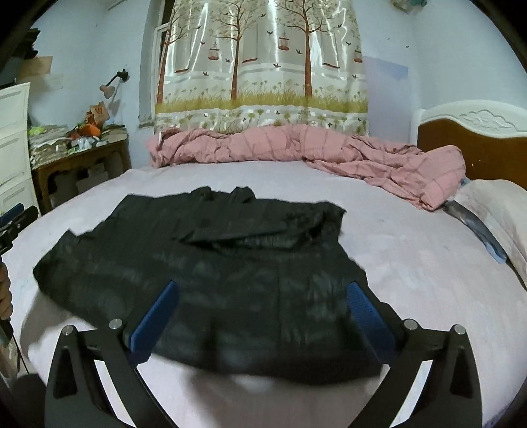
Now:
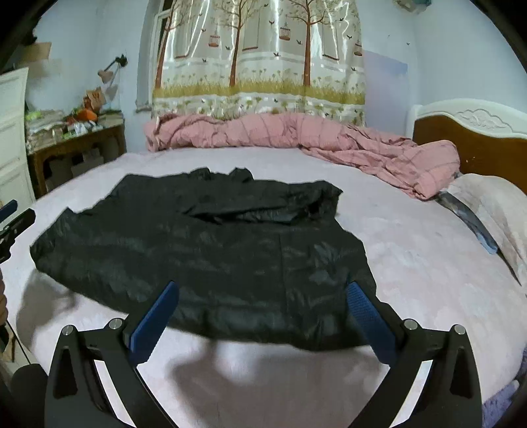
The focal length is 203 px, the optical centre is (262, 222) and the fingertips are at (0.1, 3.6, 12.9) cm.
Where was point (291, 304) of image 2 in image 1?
[286, 344]
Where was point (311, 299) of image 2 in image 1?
[309, 334]
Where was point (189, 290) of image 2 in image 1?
[183, 326]
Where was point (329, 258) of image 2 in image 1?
[328, 291]
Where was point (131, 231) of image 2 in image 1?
[130, 258]
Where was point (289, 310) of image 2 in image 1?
[285, 349]
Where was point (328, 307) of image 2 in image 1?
[326, 343]
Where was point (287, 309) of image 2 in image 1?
[282, 348]
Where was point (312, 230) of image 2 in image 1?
[312, 257]
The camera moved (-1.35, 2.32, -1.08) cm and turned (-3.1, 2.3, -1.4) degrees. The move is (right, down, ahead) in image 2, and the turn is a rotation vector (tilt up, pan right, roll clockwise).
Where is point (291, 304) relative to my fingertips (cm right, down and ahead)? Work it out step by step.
In image 1: (286, 344)
Lens distortion: too large to triangulate
Estimated depth ≈ 17.1 cm
Right of the camera ≈ 2.6 cm
Down from the camera ≈ 7.4 cm
Offset = (right, down, depth) - fingertips = (2.6, 7.4, 17.1) - (0.1, 3.6, 12.9) = (2.5, 3.8, 4.2) cm
If I closed now, would that point be between the fingertips? no
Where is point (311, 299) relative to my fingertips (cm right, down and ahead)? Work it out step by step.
In image 1: (309, 334)
Lens distortion: too large to triangulate
Estimated depth ≈ 17.6 cm
Right of the camera ≈ 4.6 cm
Down from the camera ≈ 7.2 cm
Offset = (right, down, depth) - fingertips = (4.6, 7.2, 17.6) - (0.1, 3.6, 12.9) = (4.5, 3.6, 4.7) cm
If I closed now, would that point be between the fingertips? no
